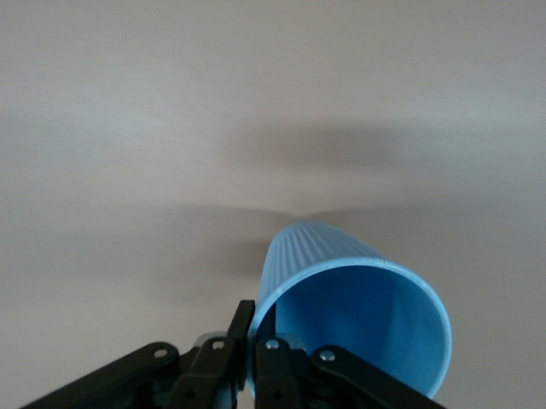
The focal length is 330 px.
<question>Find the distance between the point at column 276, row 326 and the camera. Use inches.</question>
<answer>7.8 inches.</answer>
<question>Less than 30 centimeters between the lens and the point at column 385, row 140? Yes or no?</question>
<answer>Yes.</answer>
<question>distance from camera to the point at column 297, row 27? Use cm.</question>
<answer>22.7 centimeters.</answer>
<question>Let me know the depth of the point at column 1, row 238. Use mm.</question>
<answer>248 millimeters.</answer>
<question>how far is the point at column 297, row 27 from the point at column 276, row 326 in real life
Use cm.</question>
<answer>19.8 centimeters.</answer>
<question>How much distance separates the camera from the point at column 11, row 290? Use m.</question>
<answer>0.257 meters.</answer>
